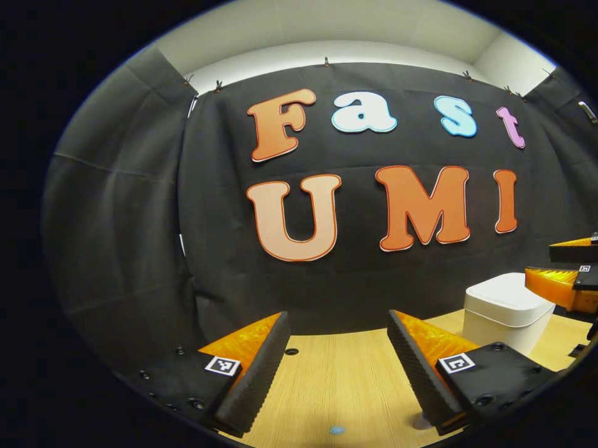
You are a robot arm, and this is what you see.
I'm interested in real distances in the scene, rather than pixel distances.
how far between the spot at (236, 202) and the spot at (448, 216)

About 756 millimeters.

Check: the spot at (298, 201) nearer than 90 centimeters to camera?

Yep.

